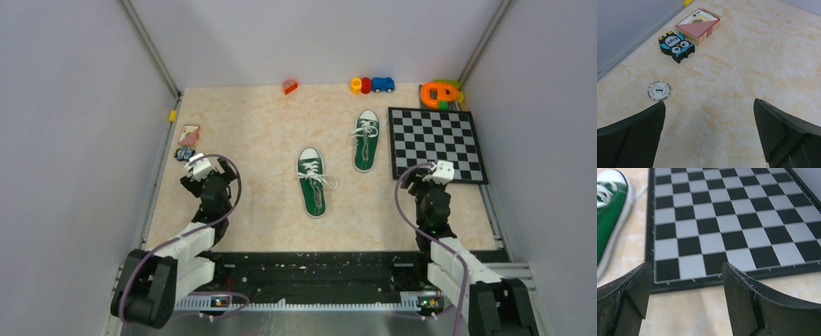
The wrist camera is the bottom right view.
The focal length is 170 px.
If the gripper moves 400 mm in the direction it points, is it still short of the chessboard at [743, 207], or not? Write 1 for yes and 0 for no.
0
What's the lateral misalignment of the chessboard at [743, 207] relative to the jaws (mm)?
101 to the right
